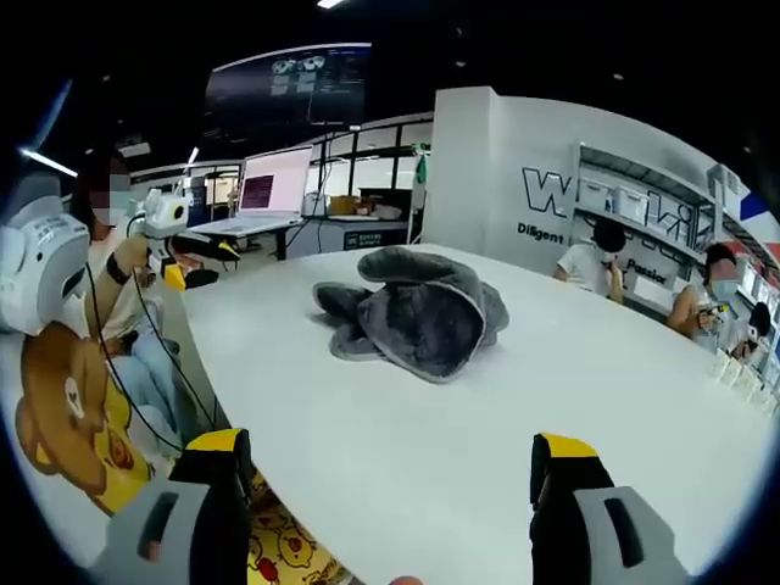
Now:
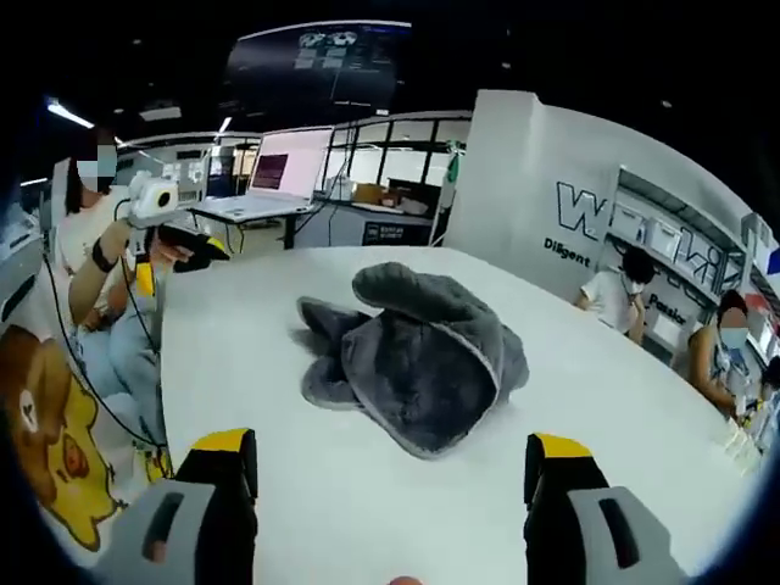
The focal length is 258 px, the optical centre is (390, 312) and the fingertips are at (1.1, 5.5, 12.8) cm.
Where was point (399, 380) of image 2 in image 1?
[408, 328]
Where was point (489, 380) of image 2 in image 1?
[476, 314]
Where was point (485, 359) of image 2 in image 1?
[469, 297]
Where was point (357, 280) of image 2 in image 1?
[362, 265]
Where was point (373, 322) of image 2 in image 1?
[380, 292]
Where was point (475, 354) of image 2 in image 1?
[462, 295]
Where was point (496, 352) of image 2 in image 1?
[477, 293]
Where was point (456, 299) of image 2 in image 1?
[441, 262]
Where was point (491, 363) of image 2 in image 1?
[475, 301]
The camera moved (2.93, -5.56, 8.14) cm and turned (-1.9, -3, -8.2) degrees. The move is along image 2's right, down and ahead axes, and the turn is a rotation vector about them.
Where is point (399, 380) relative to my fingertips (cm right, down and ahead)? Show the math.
Match in image 1: (408, 328)
Lens distortion: small
Corrected for the turn = (408, 328) rotated by (1.9, 3, 8.2) degrees = (420, 323)
Disparity in y = 323 - 380 = -57 px
Pixels from centre = 323 - 312 = 11 px
Depth = (focal length * move down - pixels from centre * move ahead) / disparity = (258 * (-5.56) - 11 * 8.14) / (-57) = (-1434.48 - 89.54) / (-57) = -1524.02 / (-57) = 26.7 cm
Right of the camera: about 0.9 cm
Down from the camera: about 7.3 cm
Offset = (right, down, depth) - fingertips = (0.9, 7.3, 26.7) - (1.1, 5.5, 12.8) = (-0.2, 1.8, 13.9) cm
Would closing now pinch that exact spot? no
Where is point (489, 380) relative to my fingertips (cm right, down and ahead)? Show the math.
Match in image 1: (476, 314)
Lens distortion: too large to triangulate
Depth: about 22.5 cm
Right of the camera: about 9.3 cm
Down from the camera: about 6.5 cm
Offset = (right, down, depth) - fingertips = (9.3, 6.5, 22.5) - (1.1, 5.5, 12.8) = (8.2, 1.0, 9.7) cm
Would closing now pinch that exact spot? no
